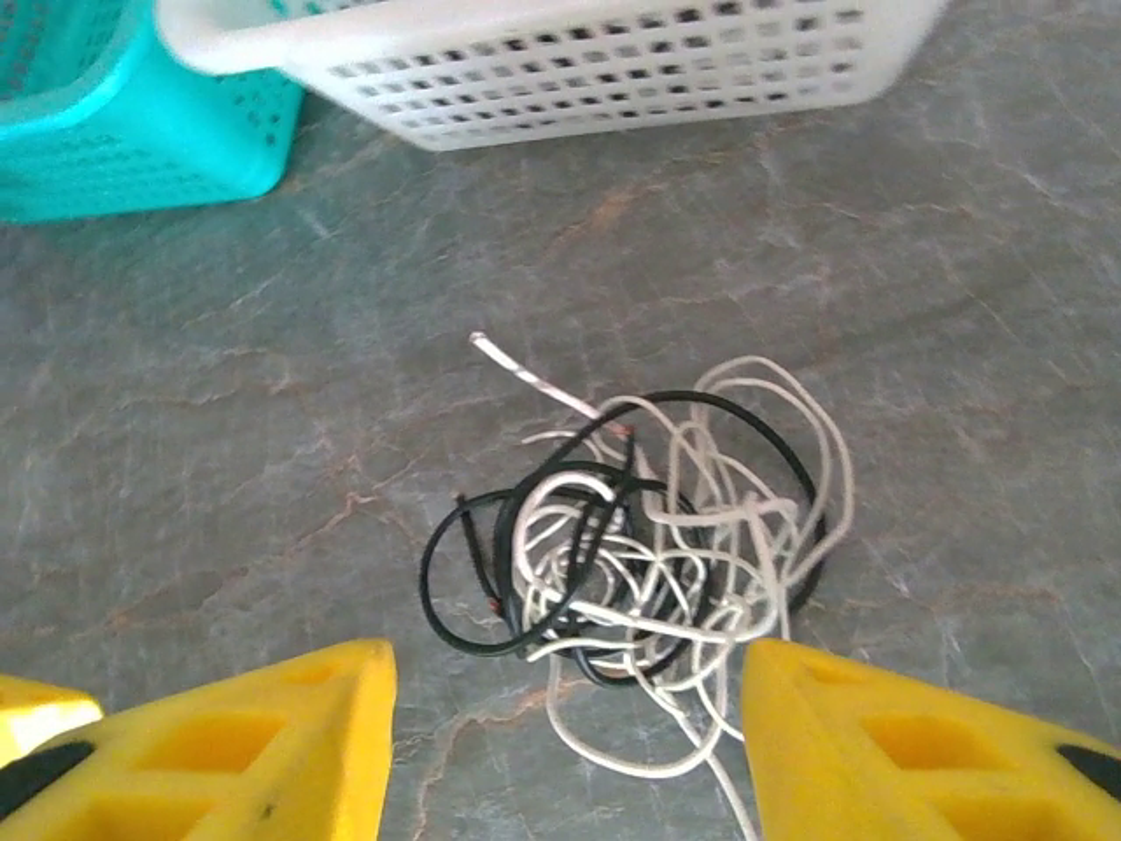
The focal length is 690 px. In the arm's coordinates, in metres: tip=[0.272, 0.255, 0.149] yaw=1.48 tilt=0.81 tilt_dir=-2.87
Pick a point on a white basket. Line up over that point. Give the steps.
White basket: pixel (452, 74)
Spot straight below the gripper: (713, 644)
Offset right in the picture: about -0.063 m
Offset up in the picture: about 0.177 m
Picture right, in the arm's axes = (cos(yaw), sin(yaw)) = (cos(1.48), sin(1.48)) = (0.091, 0.996)
Picture up, in the arm's axes = (-sin(yaw), cos(yaw)) = (-0.996, 0.091)
Move = offset right * picture right + offset up * picture up = -0.063 * (0.091, 0.996) + 0.177 * (-0.996, 0.091) = (-0.182, -0.047) m
New position = tip + move = (0.272, 0.255) + (-0.182, -0.047) = (0.090, 0.208) m
Distance to move = sqrt((-0.182)^2 + (-0.047)^2) = 0.188 m
Lined up before moving (within 0.02 m)? 0.188 >= 0.02, so no
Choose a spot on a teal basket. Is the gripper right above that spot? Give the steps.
Teal basket: pixel (111, 130)
Spot straight below the gripper: (713, 644)
Offset right in the picture: about -0.190 m
Offset up in the picture: about 0.174 m
Picture right, in the arm's axes = (cos(yaw), sin(yaw)) = (cos(1.48), sin(1.48)) = (0.091, 0.996)
Picture up, in the arm's axes = (-sin(yaw), cos(yaw)) = (-0.996, 0.091)
Move = offset right * picture right + offset up * picture up = -0.190 * (0.091, 0.996) + 0.174 * (-0.996, 0.091) = (-0.191, -0.173) m
New position = tip + move = (0.272, 0.255) + (-0.191, -0.173) = (0.081, 0.082) m
Distance to move = sqrt((-0.191)^2 + (-0.173)^2) = 0.258 m
Lined up (within 0.02 m)? 0.258 >= 0.02, so no
